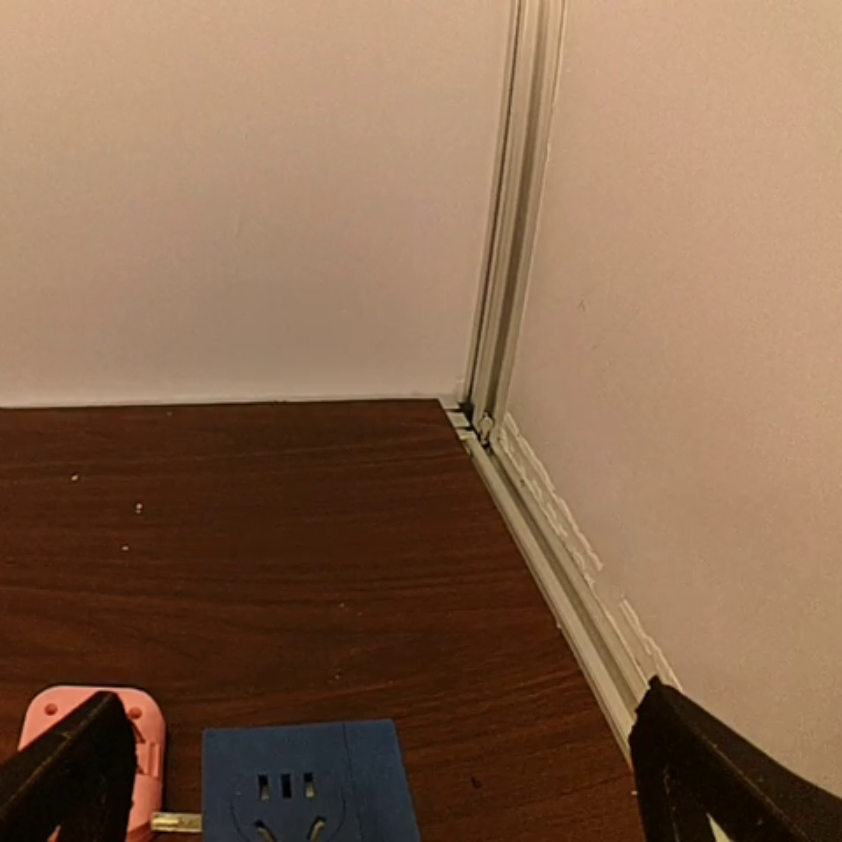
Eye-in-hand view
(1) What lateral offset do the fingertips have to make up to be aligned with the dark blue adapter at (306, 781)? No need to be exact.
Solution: 0.02 m to the left, roughly.
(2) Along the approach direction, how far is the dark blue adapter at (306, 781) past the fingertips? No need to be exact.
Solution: 0.03 m forward.
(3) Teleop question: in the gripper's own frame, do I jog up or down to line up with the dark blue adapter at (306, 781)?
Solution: The gripper should go down.
